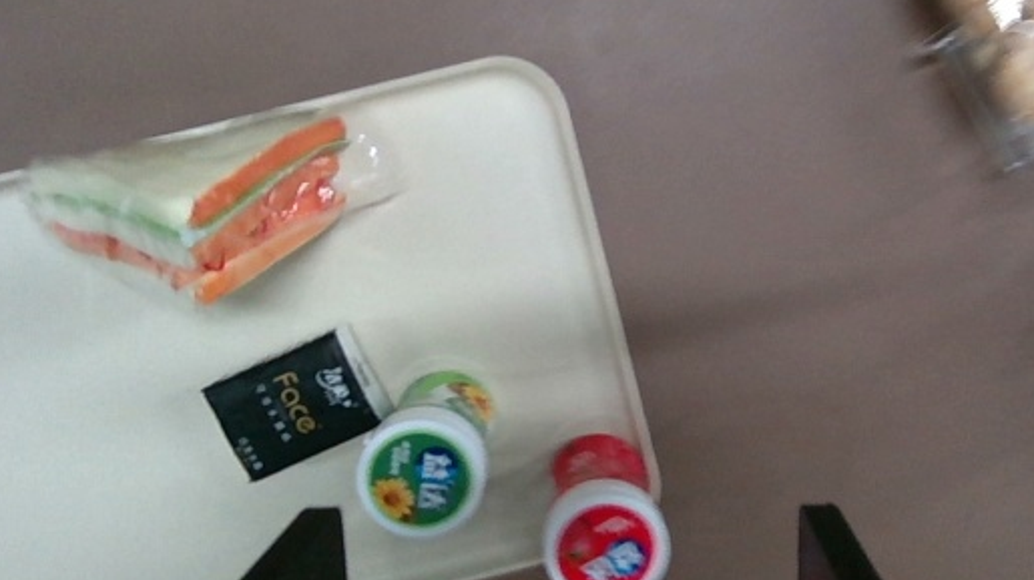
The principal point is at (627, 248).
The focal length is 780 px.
[request] How many centimetres is the black packet from the camera along each axis? The axes are x right, y down, z forward; give signed x, y, z.
[reply] -15.7, 7.4, 37.9
